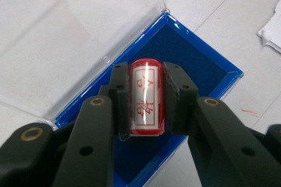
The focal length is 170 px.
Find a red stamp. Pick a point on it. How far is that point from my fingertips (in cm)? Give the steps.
Where the fingertips would meet: at (140, 86), depth ≈ 10.8 cm
Red stamp: at (145, 102), depth ≈ 10.2 cm
Forward = object depth − fingertip depth = 10.2 − 10.8 = -0.6 cm
Right of the fingertips ≈ 0.3 cm
Down from the fingertips ≈ 1.0 cm
Straight-line distance = √(forward² + right² + down²) = √((-0.6)² + 0.3² + 1.0²) = 1.2 cm
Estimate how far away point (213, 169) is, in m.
0.062
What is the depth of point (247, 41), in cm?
15.5
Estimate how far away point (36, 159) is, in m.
0.052
